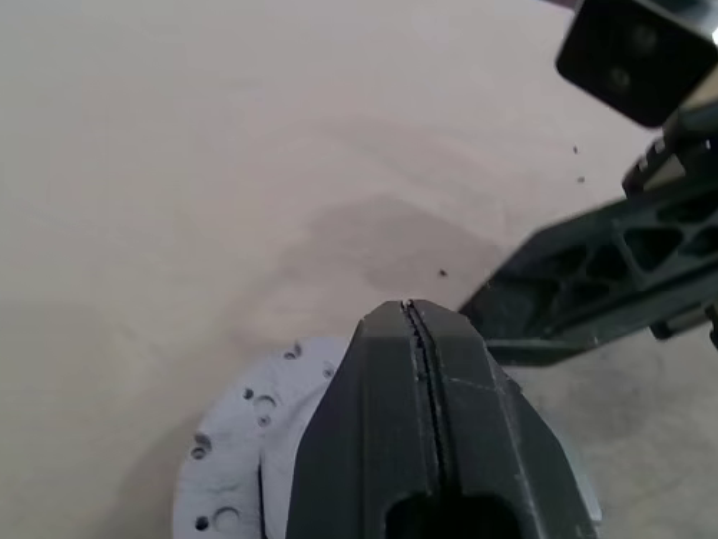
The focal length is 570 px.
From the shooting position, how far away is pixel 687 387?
0.199 meters

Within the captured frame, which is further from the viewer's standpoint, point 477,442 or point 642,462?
point 642,462

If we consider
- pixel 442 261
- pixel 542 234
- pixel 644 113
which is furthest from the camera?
pixel 442 261

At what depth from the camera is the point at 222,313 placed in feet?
0.641

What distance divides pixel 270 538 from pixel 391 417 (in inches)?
2.59

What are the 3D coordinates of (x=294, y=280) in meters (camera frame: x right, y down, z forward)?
(-0.024, 0.004, 0.211)

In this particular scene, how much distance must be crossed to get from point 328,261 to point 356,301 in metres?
0.022

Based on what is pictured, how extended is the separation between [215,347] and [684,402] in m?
0.160

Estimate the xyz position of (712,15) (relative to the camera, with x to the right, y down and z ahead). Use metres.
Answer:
(0.088, -0.063, 0.140)

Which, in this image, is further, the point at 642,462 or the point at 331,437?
the point at 642,462

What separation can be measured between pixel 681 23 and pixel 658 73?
14mm

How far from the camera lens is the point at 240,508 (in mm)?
119

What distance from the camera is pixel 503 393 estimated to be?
0.071m

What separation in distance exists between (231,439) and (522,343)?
0.223 feet

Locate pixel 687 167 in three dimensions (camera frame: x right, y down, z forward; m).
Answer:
(0.075, -0.023, 0.129)

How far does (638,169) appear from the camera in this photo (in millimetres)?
153

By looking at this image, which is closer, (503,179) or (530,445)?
(530,445)

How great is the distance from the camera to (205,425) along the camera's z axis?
0.430 feet

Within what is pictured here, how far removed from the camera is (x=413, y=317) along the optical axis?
0.084 meters

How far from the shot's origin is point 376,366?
6.9 centimetres

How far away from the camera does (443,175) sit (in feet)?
0.889

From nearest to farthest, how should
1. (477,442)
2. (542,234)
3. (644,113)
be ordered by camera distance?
(477,442) < (542,234) < (644,113)
